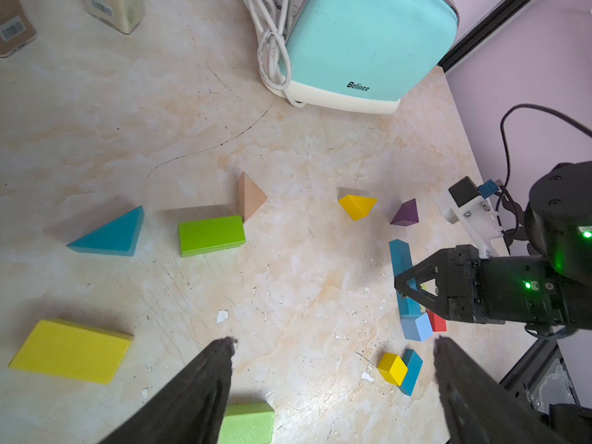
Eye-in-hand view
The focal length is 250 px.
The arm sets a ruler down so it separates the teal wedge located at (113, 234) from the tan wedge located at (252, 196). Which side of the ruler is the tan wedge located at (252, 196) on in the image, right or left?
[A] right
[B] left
A
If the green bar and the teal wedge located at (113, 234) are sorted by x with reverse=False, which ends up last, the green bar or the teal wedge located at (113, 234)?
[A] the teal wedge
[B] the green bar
B
